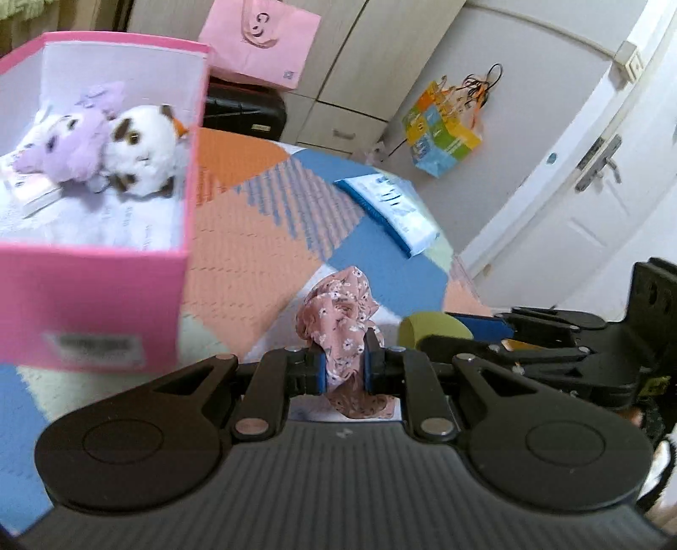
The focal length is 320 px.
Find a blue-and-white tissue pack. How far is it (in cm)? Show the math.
Location: (379, 193)
Opposite edges: (361, 176), (430, 244)
Size in pixels = sqrt((430 - 361)^2 + (244 - 176)^2) = 97 px
Real size ≈ 11.9 cm
Distance from the camera = focal length * real size / size in pixels = 320 * 11.9 / 97 = 39.3 cm
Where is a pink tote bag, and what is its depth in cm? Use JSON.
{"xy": [259, 41], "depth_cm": 69.7}
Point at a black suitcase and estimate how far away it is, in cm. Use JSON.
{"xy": [254, 111], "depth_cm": 77.3}
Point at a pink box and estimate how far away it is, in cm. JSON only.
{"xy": [78, 308], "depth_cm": 8.3}
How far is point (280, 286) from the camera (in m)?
0.24
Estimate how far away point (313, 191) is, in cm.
35.3
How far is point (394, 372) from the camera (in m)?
0.10
